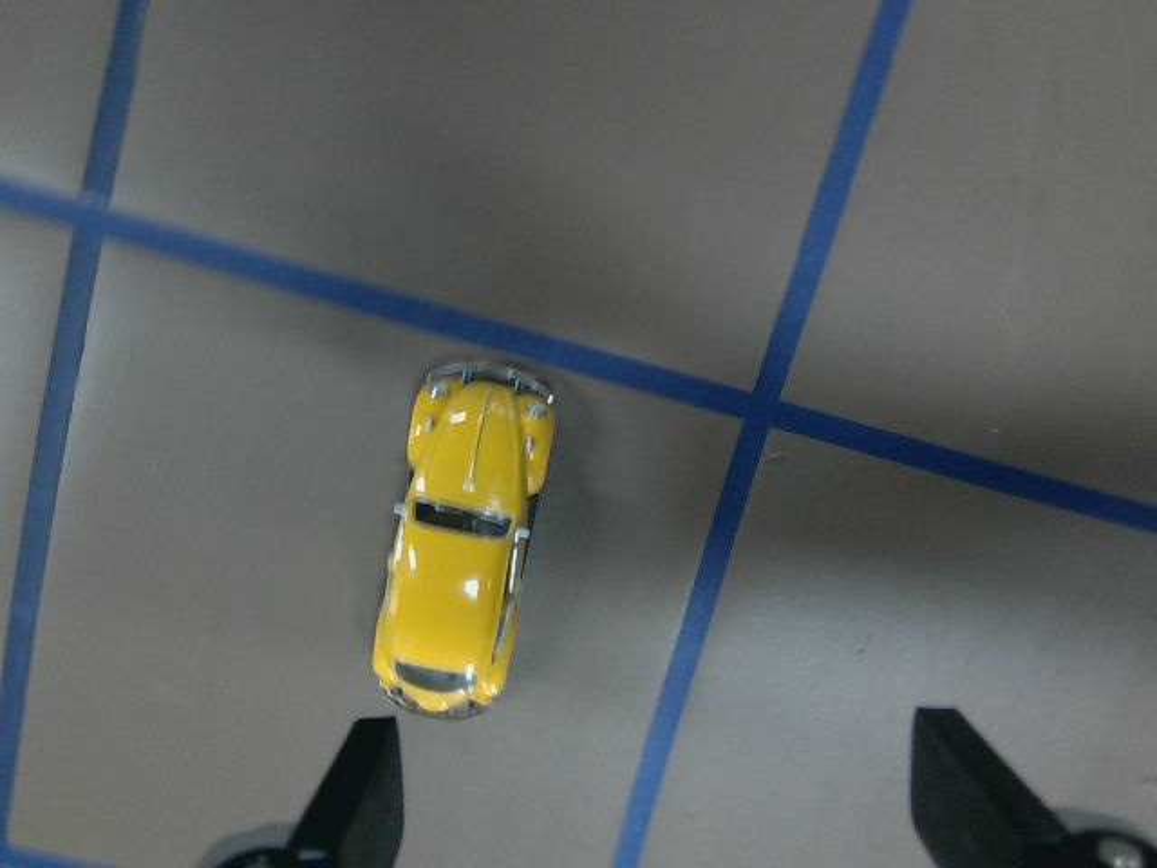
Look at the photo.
Planning a pinch grasp on the yellow car @ (479, 442): how wide is it? Roughly is fine. Reply in plain English.
Answer:
Maybe 42 mm.
longest dimension the yellow car @ (479, 442)
Roughly is fine. Reply in plain English.
Answer:
I'd guess 120 mm.
